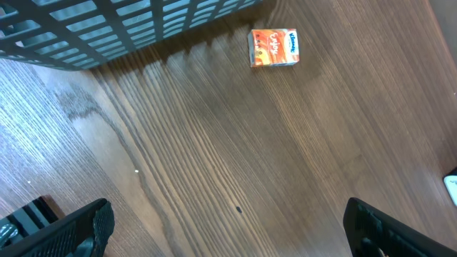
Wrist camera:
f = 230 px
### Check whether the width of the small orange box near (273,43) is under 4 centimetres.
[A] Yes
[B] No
B

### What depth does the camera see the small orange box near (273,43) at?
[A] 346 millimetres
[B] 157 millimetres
A

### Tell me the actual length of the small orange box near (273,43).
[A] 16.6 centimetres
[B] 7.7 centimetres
B

